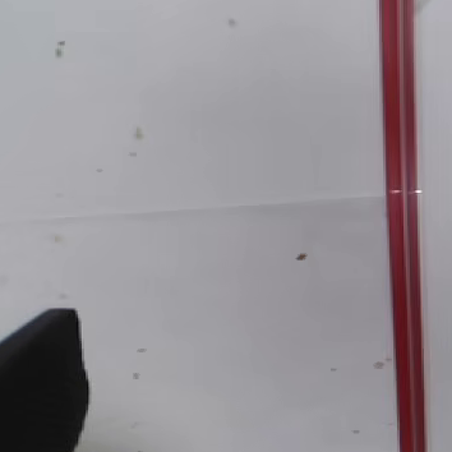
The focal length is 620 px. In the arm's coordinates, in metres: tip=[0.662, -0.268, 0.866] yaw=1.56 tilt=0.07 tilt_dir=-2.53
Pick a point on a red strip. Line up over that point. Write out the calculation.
Red strip: at (411, 393)
Going straight down, the gripper lands at: (313, 195)
Error right in the picture ~ 0.038 m
Error up in the picture ~ -0.079 m
Picture right, in the arm's axes = (cos(yaw), sin(yaw)) = (cos(1.56), sin(1.56)) = (0.011, 1.000)
Picture up, in the arm's axes = (-sin(yaw), cos(yaw)) = (-1.000, 0.011)
Move = error right * picture right + error up * picture up = 0.038 * (0.011, 1.000) + (-0.079) * (-1.000, 0.011) = (0.079, 0.037) m
Goal = tip + move = (0.662, -0.268) + (0.079, 0.037) = (0.741, -0.231) m
Distance to move = sqrt(0.079**2 + 0.037**2) = 0.087 m
Lined up before moving (within 0.02 m)? 0.087 >= 0.02, so no
